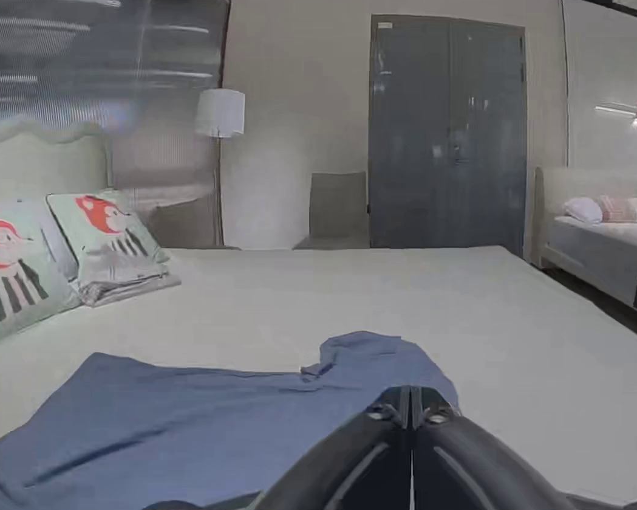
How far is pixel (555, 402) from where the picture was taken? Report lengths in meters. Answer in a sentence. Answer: Pixel (555, 402) sits about 0.38 m away.
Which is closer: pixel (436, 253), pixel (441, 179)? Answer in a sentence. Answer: The nearer one is pixel (436, 253).
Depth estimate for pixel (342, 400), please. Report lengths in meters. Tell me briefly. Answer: Estimated at 0.46 m.
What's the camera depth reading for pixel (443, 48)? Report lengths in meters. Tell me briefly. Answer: Somewhere near 2.56 m.
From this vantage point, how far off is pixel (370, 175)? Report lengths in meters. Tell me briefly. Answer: About 2.92 m from the camera.
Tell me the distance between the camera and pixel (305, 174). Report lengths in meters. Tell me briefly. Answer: Looks like 3.01 m.
